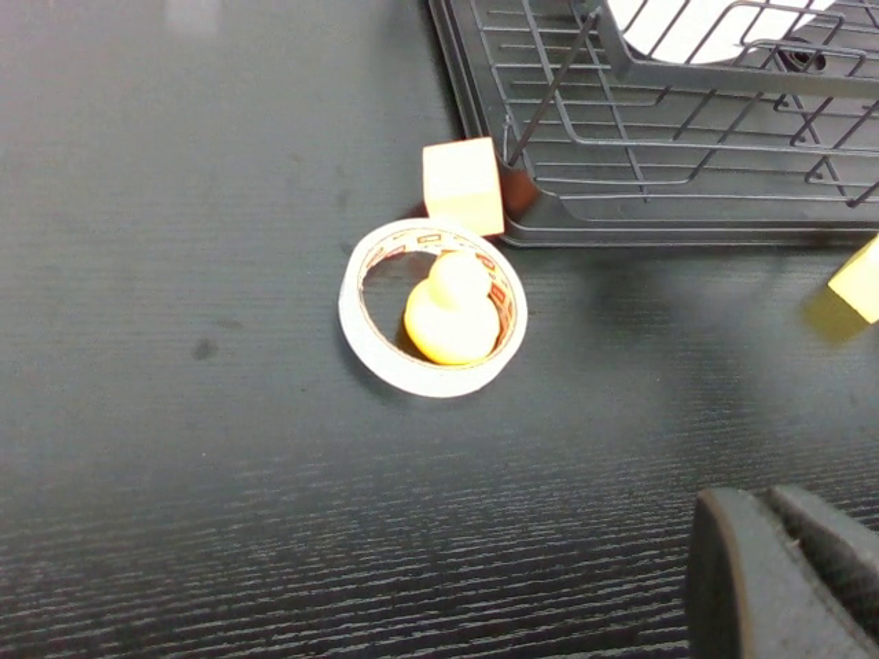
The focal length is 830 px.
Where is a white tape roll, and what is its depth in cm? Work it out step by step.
Position in the image: (434, 236)
Opposite edges: (348, 266), (515, 350)
Size in pixels = √((515 − 348)² + (350 − 266)²) = 187 px
Actual size ≈ 9.3 cm
Depth = focal length × actual size ÷ size in pixels = 830 × 9.3 ÷ 187 = 41.3 cm
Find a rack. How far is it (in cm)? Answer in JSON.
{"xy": [626, 147], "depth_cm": 48.9}
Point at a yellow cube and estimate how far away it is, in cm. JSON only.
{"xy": [856, 282], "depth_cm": 50.6}
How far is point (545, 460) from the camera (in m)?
0.402
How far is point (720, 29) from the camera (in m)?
0.554
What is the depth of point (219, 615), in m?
0.325
